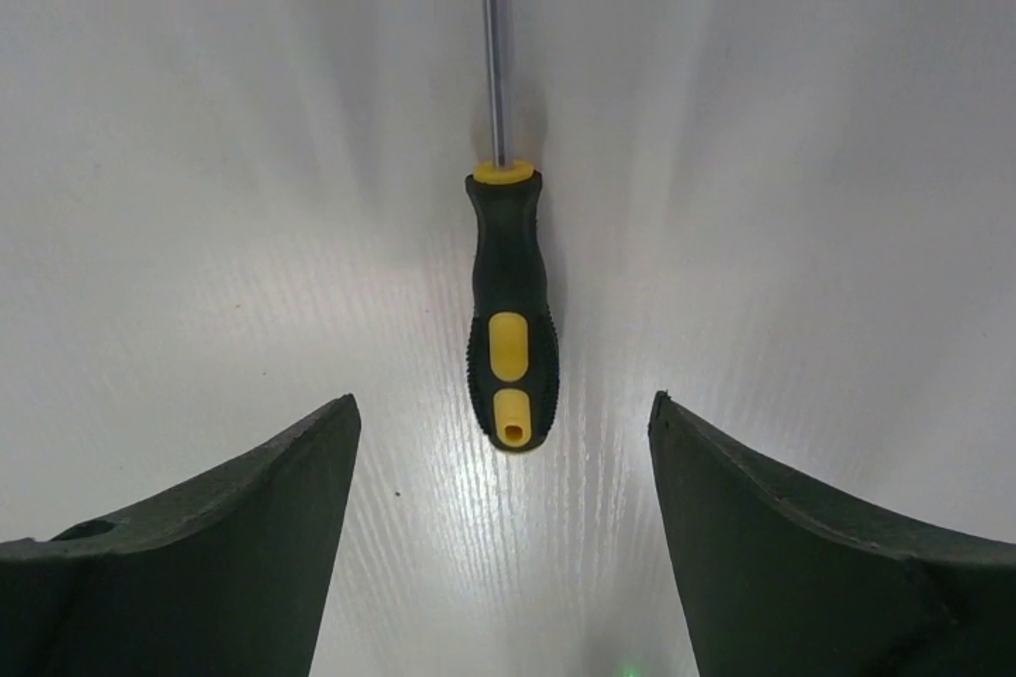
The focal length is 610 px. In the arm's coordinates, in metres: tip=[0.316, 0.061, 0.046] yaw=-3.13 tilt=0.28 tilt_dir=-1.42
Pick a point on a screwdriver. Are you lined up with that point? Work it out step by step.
Screwdriver: at (514, 339)
Where the gripper would land: (504, 376)
Gap right in the image ≈ 0.002 m
Gap up in the image ≈ 0.011 m
Image right, in the arm's axes = (cos(yaw), sin(yaw)) = (cos(-3.13), sin(-3.13)) = (-1.000, -0.012)
Image up, in the arm's axes = (-sin(yaw), cos(yaw)) = (0.012, -1.000)
Move = gap right × image right + gap up × image up = 0.002 × (-1.000, -0.012) + 0.011 × (0.012, -1.000) = (-0.002, -0.011) m
Target = tip + move = (0.316, 0.061) + (-0.002, -0.011) = (0.314, 0.050) m
Distance to move = √((-0.002)² + (-0.011)²) = 0.011 m
Lined up (within 0.02 m)? 0.011 < 0.02, so yes
